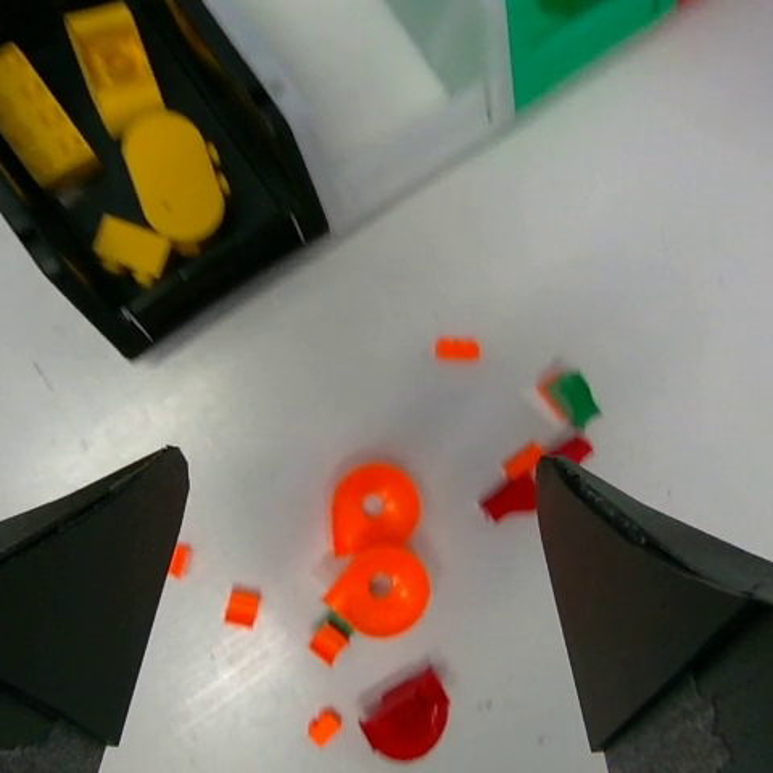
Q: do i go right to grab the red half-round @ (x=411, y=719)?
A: Yep.
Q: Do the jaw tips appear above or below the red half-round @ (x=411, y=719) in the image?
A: Above.
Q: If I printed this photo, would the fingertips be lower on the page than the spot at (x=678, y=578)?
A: Nope.
